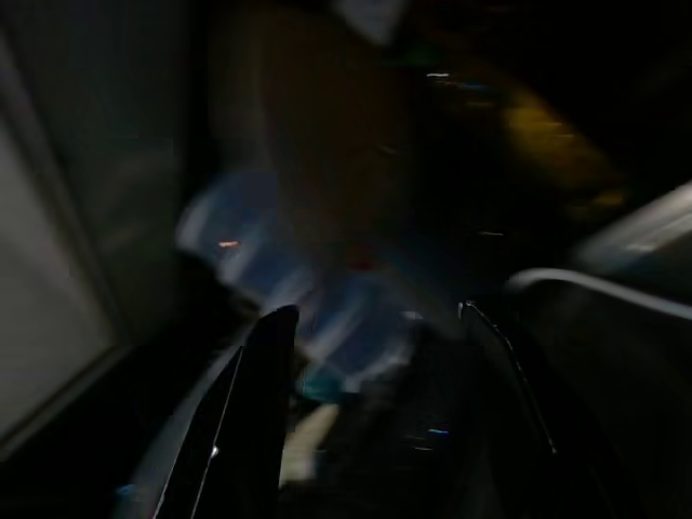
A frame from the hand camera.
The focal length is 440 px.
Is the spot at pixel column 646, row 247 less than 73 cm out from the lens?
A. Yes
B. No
A. Yes
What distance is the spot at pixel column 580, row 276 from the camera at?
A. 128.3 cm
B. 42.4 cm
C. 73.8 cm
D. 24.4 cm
B. 42.4 cm
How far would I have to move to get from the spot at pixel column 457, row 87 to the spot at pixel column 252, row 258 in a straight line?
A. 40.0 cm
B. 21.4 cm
A. 40.0 cm
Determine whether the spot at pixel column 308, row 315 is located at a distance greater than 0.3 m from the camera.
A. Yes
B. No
A. Yes
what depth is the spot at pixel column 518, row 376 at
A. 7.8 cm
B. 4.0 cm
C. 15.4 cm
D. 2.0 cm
A. 7.8 cm
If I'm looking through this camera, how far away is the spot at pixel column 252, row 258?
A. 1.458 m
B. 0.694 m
B. 0.694 m
